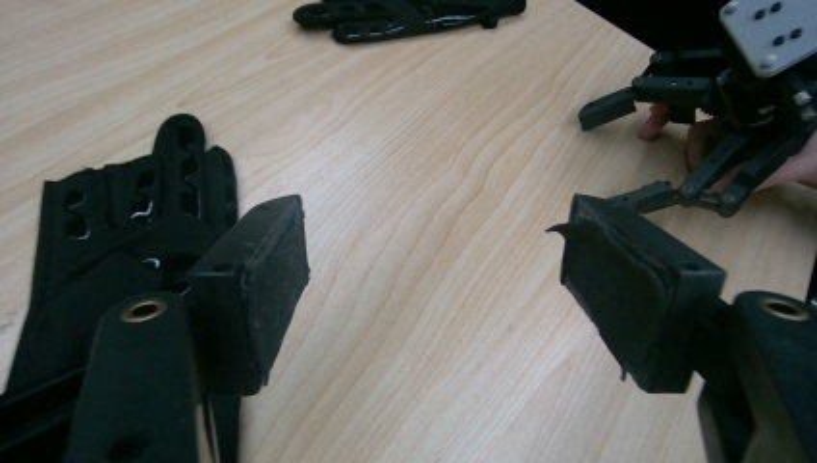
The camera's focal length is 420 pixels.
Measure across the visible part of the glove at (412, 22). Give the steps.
True span: about 17.7 cm
Edge pixels: (297, 22), (496, 22)
Apparent span = 496 - 297 = 199 px
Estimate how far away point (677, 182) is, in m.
0.336
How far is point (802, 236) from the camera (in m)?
0.333
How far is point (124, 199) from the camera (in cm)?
22.7
